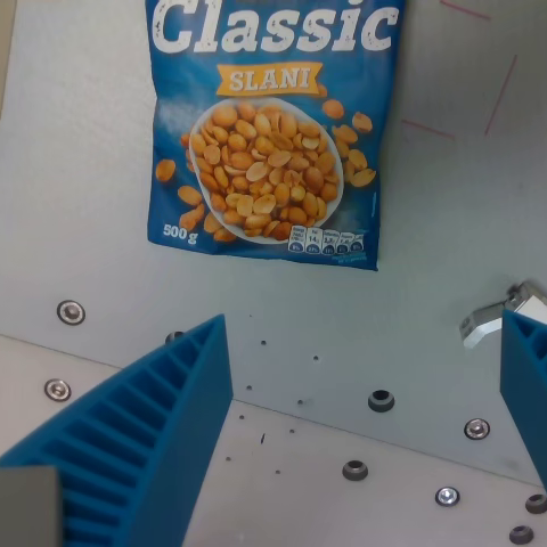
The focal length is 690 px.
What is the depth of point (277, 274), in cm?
38.5
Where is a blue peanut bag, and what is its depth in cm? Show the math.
Location: (275, 88)
Opposite edges: (154, 135), (382, 135)
Size in pixels = 382 - 154 = 228 px
True size ≈ 11.4 cm
Depth = focal length × true size / size in pixels = 690 × 11.4 / 228 = 34.5 cm
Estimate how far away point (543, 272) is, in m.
0.386
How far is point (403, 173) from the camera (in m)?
0.362
